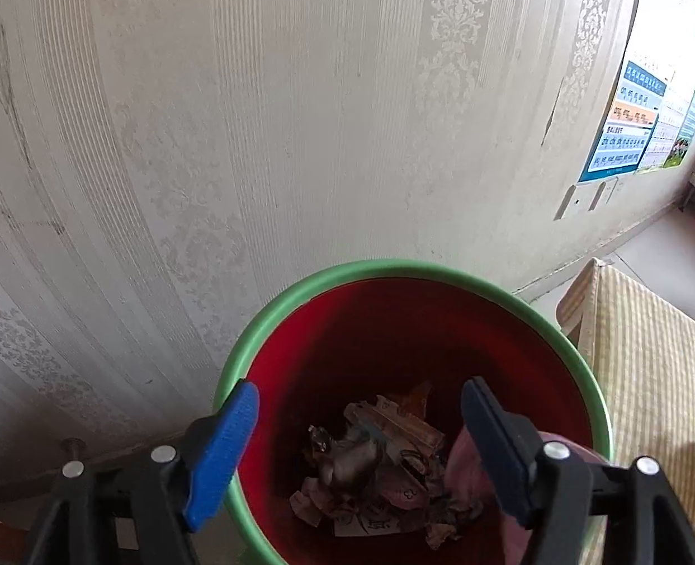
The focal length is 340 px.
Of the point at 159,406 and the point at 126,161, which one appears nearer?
the point at 126,161

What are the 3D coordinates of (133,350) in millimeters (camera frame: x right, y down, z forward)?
(-256, 78, 348)

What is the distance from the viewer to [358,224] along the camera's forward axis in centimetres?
38.2

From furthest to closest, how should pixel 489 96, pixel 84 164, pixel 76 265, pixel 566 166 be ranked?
pixel 566 166 > pixel 489 96 > pixel 76 265 > pixel 84 164

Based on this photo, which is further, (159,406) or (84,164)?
(159,406)

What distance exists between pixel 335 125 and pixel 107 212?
0.692 ft

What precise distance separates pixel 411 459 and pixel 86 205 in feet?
1.207

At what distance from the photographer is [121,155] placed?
21.0 cm

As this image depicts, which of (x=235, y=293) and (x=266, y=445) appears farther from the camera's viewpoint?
(x=235, y=293)

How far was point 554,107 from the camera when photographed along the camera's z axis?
14.96 inches

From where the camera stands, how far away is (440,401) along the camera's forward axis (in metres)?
0.343

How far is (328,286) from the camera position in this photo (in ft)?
0.772

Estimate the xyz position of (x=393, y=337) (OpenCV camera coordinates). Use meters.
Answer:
(0.040, 0.047, 0.295)

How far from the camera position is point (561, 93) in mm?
365

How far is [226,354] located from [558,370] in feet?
1.274

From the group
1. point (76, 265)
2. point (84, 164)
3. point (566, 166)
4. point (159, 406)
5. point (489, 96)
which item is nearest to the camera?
point (84, 164)

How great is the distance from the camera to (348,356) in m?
0.298

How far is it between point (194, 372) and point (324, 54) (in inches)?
16.05

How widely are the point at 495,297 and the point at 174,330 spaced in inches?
13.19

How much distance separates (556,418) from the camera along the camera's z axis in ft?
0.668

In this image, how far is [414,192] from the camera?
38.6cm

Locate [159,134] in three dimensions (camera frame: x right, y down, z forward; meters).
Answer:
(-0.143, -0.113, 0.216)

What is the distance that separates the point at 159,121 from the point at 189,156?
1.64 inches
